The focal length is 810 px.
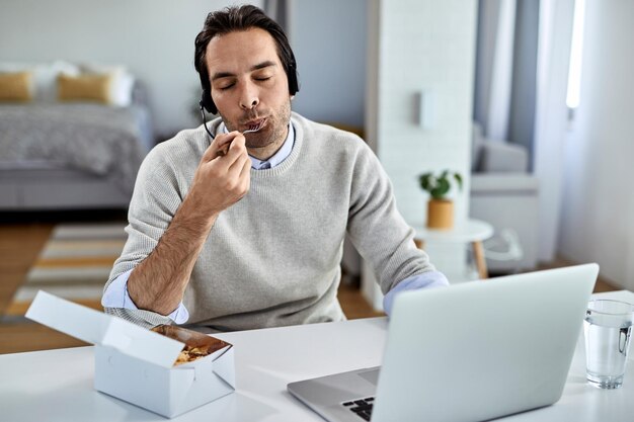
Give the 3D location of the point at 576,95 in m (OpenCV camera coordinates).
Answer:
(1.42, -0.63, 4.42)

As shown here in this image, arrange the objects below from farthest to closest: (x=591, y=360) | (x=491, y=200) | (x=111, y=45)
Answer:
1. (x=111, y=45)
2. (x=491, y=200)
3. (x=591, y=360)

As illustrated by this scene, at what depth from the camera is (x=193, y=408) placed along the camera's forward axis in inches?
41.6

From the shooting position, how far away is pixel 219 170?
4.30ft

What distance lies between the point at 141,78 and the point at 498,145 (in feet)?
14.0

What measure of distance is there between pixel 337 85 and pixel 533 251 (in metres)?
2.34

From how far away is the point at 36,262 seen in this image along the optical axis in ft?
14.8

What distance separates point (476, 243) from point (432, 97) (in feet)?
2.13

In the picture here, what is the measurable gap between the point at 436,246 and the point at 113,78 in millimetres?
4282

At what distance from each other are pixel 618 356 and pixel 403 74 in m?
2.34

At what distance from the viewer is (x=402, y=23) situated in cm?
331

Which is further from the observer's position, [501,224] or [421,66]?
[501,224]

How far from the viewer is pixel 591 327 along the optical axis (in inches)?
46.2

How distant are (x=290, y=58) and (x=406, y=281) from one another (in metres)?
0.51

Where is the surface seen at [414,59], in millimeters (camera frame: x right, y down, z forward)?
(406, -630, 3355)

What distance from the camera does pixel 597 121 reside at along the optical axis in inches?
165

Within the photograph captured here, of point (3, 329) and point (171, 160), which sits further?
point (3, 329)

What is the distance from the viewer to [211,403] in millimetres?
1079

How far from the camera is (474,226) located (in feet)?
11.5

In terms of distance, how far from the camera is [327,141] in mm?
1701

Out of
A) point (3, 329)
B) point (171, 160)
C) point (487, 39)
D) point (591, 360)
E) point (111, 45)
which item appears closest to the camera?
point (591, 360)

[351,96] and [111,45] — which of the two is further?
[111,45]

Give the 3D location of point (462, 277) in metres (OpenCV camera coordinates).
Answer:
(0.65, 0.30, 3.63)
